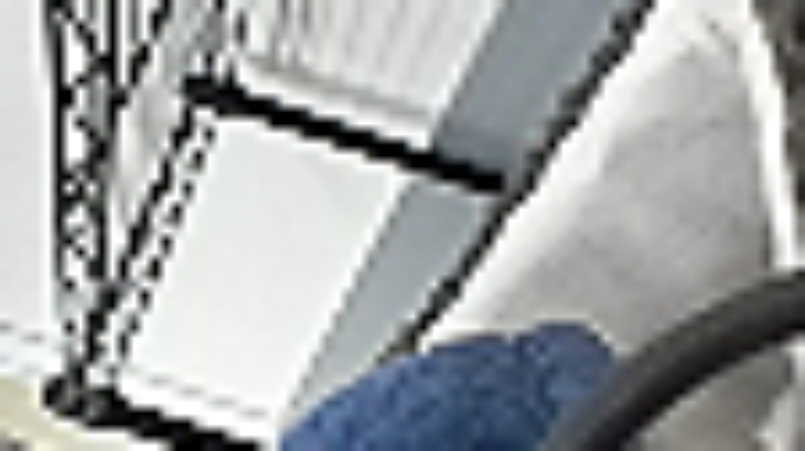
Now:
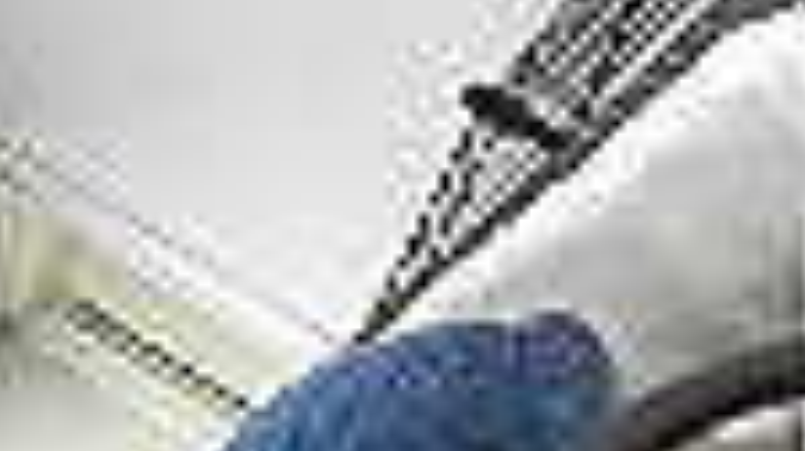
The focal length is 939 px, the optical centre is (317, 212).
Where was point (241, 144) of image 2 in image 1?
[32, 205]
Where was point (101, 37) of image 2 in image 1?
out of view
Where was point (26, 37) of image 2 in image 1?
out of view
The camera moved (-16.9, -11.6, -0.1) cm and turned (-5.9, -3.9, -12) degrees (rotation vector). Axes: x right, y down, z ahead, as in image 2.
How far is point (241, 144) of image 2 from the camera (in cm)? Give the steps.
Match in image 1: (32, 205)
Lens distortion: small
Corrected for the turn = (32, 205) rotated by (5.9, 3.9, 12) degrees = (115, 57)
Parallax in x = 115 - 241 = -126 px
Pixels from centre = 115 - 317 = -202 px
Depth = (focal length × move right - pixels from centre × move ahead) / parallax = (939 × (-16.9) - (-202) × (-0.1)) / (-126) = (-15869.1 - 20.2) / (-126) = -15889.3 / (-126) = 126.1 cm
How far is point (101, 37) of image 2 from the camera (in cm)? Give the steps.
Match in image 1: out of view, so can't triangulate
Depth ≈ 121.0 cm
